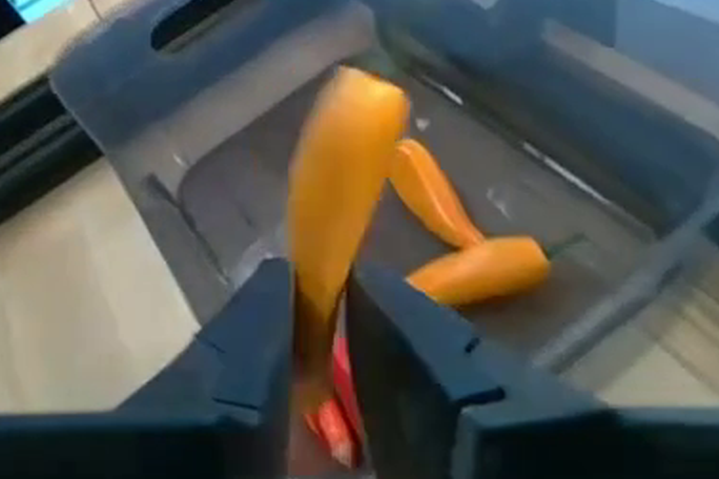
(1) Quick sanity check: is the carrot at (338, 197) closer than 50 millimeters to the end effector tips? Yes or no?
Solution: yes
